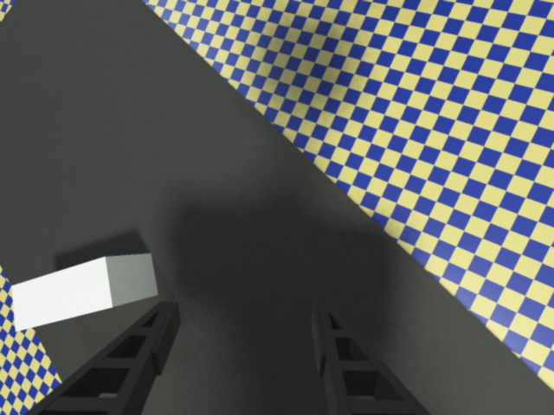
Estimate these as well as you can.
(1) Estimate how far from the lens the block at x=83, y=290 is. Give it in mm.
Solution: 162 millimeters.
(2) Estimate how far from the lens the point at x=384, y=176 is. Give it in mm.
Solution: 156 millimeters.
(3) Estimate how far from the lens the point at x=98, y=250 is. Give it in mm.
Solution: 207 millimeters.
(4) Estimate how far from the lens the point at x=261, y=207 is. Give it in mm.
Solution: 173 millimeters.
